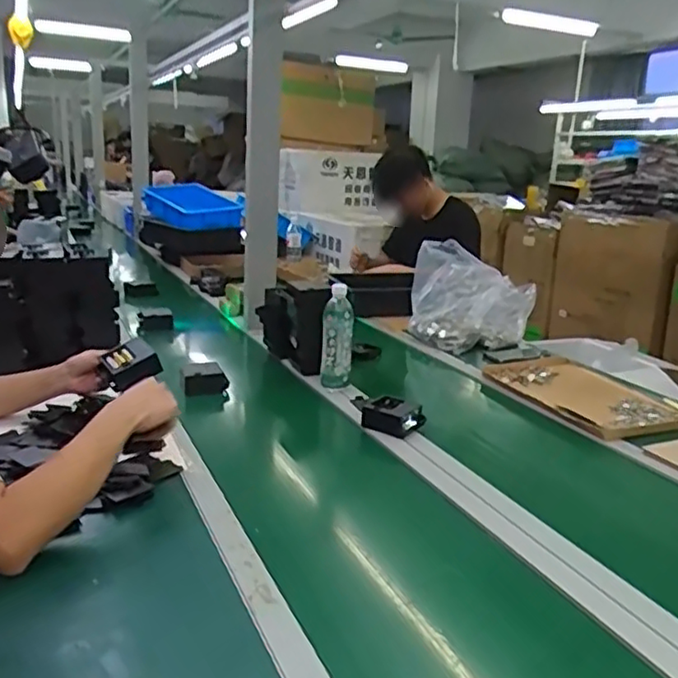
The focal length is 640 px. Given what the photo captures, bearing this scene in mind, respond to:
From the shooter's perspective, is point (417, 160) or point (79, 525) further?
point (417, 160)

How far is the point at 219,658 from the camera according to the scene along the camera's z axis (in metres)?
0.771

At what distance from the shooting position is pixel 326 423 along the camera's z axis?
146.1cm

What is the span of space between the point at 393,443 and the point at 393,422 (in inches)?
1.48

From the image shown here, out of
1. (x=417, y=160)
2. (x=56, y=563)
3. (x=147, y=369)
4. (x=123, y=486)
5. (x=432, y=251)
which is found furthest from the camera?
(x=417, y=160)

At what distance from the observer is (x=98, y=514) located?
86.3cm

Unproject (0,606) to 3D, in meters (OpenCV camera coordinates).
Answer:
(-0.361, 0.285, 0.687)

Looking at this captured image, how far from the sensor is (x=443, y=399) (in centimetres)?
168.0

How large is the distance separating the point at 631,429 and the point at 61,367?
3.447 feet

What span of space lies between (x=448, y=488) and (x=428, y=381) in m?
0.812

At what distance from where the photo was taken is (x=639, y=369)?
2299 mm

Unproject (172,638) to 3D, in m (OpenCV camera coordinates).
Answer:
(-0.202, 0.363, 0.783)

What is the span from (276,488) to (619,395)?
0.863m

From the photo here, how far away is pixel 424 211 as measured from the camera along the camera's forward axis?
2.748 metres

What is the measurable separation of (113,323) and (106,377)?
1.285ft

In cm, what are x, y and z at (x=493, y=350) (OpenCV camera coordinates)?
(42.7, 3.3, 178.3)

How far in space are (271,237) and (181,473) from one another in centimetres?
100.7

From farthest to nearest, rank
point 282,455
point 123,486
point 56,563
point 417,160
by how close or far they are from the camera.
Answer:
1. point 417,160
2. point 282,455
3. point 123,486
4. point 56,563

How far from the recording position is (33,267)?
1378mm

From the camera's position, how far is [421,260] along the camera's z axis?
6.004 feet

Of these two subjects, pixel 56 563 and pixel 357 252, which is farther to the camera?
pixel 357 252

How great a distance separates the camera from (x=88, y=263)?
1441 millimetres

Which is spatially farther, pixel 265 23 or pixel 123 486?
pixel 265 23
